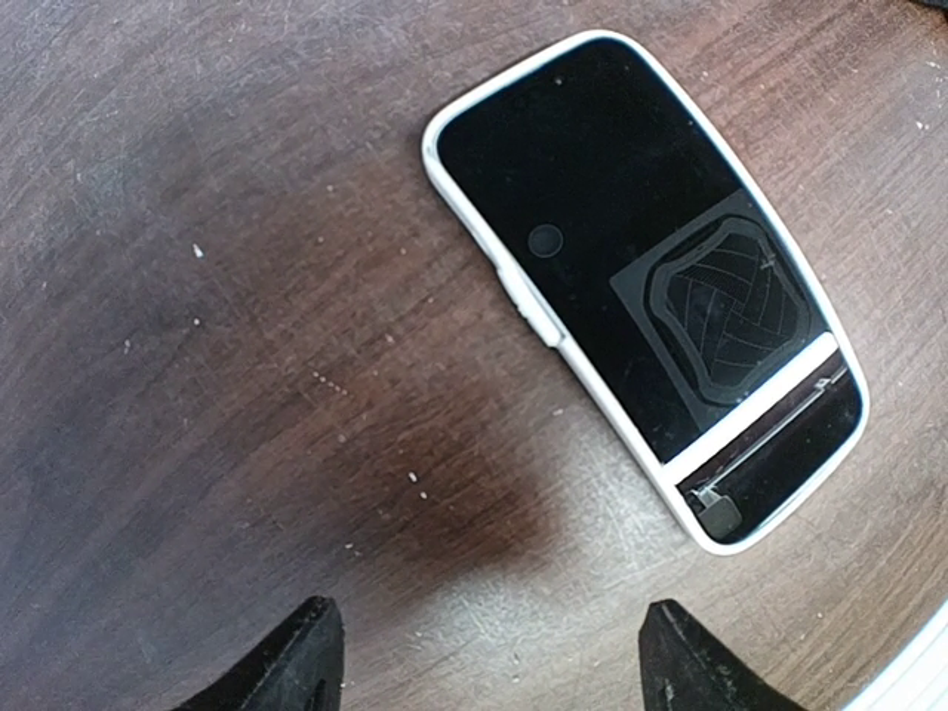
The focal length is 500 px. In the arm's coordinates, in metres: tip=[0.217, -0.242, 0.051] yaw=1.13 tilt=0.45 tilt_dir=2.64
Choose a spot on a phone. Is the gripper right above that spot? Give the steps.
Phone: pixel (627, 230)
Where the gripper would land: (488, 561)
Gap right in the picture ≈ 0.035 m
Gap up in the picture ≈ 0.092 m
Picture right, in the arm's axes = (cos(yaw), sin(yaw)) = (cos(1.13), sin(1.13)) = (0.427, 0.904)
Picture up, in the arm's axes = (-sin(yaw), cos(yaw)) = (-0.904, 0.427)
Move = gap right × picture right + gap up × picture up = 0.035 × (0.427, 0.904) + 0.092 × (-0.904, 0.427) = (-0.068, 0.071) m
Target = tip + move = (0.217, -0.242) + (-0.068, 0.071) = (0.149, -0.171) m
Distance to move = √((-0.068)² + 0.071²) = 0.098 m
Lined up (within 0.02 m)? 0.098 ≥ 0.02, so no
